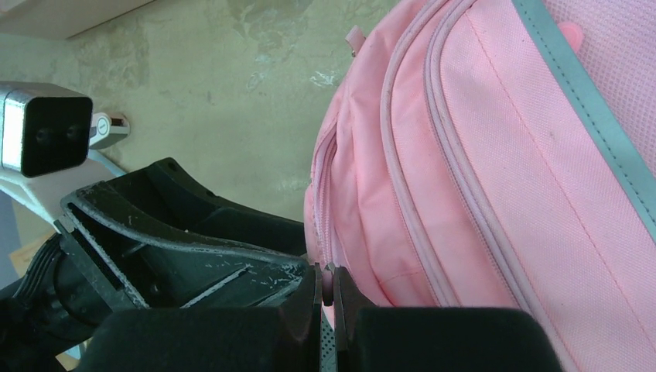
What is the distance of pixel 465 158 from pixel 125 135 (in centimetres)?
42.7

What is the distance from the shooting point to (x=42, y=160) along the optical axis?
0.566 ft

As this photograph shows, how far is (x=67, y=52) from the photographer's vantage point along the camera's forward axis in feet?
1.509

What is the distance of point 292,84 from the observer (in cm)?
32.6

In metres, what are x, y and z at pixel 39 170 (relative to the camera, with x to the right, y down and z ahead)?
(-0.152, -0.010, 0.171)

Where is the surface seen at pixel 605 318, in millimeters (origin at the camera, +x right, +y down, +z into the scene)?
(123, 58, 151)

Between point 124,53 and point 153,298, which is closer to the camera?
point 153,298

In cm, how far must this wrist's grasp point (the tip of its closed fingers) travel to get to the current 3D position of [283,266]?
3.0

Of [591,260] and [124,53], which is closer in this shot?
[591,260]

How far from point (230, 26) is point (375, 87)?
0.240 m

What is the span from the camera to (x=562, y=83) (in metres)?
0.143

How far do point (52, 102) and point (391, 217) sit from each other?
18.4cm

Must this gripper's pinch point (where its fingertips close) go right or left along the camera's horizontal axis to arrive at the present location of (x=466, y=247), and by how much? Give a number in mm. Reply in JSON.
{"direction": "right", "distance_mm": 70}

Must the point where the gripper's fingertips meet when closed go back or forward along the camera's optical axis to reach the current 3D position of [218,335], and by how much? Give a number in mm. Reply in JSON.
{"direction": "back", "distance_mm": 115}

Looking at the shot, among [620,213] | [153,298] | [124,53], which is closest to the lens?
[620,213]

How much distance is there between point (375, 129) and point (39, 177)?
0.577 feet

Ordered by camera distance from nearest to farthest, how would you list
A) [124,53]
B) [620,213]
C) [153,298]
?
[620,213] → [153,298] → [124,53]

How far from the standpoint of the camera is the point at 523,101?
15.0cm

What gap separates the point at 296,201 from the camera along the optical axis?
1.120ft

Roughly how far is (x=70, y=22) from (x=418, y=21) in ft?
1.385

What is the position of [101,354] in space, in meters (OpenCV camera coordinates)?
(-0.021, 0.015, 0.030)

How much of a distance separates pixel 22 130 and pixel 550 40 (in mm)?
245

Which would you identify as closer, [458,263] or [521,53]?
[521,53]

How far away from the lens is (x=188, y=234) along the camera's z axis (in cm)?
17.1

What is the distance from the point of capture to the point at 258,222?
0.216 meters

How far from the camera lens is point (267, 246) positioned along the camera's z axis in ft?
0.711

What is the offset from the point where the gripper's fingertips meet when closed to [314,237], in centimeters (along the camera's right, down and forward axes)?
(-0.8, -1.1, 2.9)
